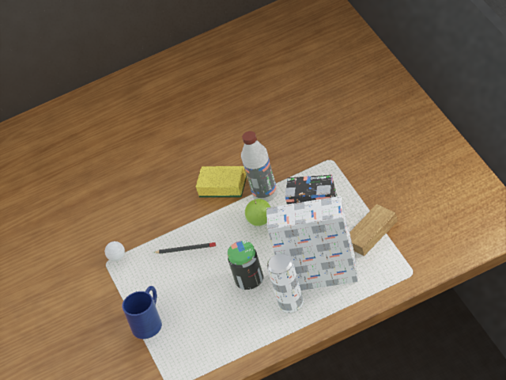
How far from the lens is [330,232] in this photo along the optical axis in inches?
127.35

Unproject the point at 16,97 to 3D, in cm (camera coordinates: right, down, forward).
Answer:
(-58.3, -22.7, 392.1)

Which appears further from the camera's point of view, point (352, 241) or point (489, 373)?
point (489, 373)

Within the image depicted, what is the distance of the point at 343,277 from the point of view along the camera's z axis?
3.332 meters

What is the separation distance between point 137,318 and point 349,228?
0.508 meters

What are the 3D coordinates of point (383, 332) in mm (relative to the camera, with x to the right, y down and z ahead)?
(345, 374, 4201)

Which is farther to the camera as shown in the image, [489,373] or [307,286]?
[489,373]

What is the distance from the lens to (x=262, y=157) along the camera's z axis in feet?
11.410

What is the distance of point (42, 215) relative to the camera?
3.682m

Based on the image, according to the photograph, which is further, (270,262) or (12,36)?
(12,36)

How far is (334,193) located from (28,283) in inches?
28.39

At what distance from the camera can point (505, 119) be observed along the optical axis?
325.4 centimetres

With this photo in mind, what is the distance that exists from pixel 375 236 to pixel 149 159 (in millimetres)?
637

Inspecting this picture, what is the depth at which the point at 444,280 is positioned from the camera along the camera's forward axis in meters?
3.299

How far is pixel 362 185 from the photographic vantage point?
11.614 feet

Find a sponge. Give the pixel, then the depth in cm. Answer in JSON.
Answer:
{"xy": [220, 181], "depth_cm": 358.7}

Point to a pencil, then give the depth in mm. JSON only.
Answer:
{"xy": [186, 248], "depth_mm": 3503}

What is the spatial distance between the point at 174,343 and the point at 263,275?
248mm

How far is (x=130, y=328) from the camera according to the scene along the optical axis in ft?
10.996
